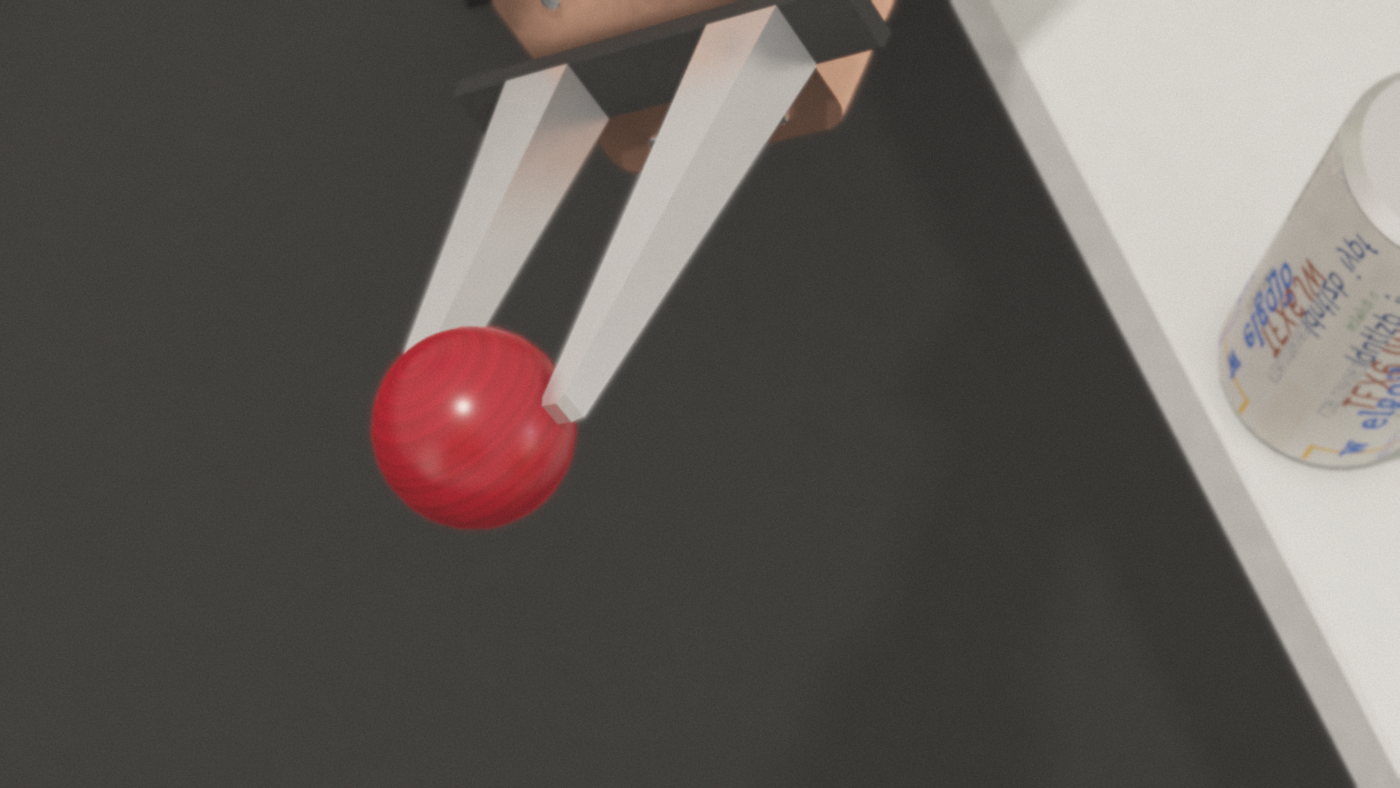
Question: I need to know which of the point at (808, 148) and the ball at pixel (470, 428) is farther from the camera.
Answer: I'd go with the point at (808, 148).

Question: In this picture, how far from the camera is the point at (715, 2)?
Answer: About 0.531m from the camera.

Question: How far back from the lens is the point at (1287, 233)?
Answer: Maybe 0.699m.

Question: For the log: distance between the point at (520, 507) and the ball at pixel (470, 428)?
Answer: Approximately 0.021m.

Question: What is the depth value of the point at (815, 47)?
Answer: Looks like 0.523m.

